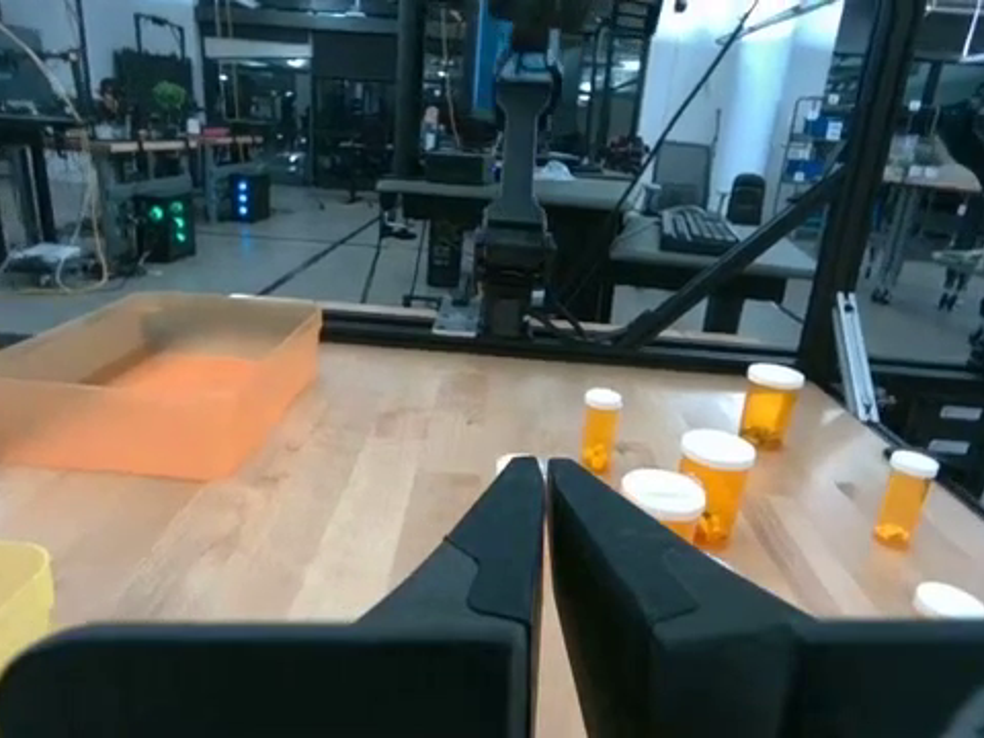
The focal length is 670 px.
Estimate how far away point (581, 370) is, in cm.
73.5
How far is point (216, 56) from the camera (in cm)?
437.7
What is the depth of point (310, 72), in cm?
442.3
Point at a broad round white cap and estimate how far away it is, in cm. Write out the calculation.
Pixel: (941, 601)
Edges: (915, 600), (976, 600)
Size in the image = 976 - 915 = 61 px
Physical size ~ 2.6 cm
Distance = focal length * physical size / size in the image = 670 * 2.6 / 61 = 28.6 cm
